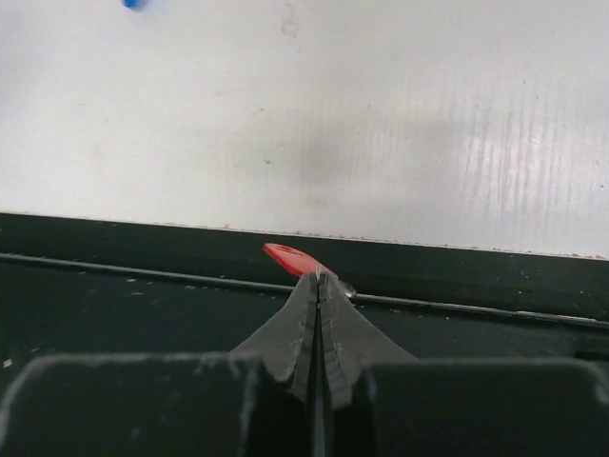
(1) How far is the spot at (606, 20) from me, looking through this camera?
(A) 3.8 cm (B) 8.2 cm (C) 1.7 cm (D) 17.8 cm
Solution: D
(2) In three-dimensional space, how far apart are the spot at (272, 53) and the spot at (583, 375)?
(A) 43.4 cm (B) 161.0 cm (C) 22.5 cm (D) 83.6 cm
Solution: C
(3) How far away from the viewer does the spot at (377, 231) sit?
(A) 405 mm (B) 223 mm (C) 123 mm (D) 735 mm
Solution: B
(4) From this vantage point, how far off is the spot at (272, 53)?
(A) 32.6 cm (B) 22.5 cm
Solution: B
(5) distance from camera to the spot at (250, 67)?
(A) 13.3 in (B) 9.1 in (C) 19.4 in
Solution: B
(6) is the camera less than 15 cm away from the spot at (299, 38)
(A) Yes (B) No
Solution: B
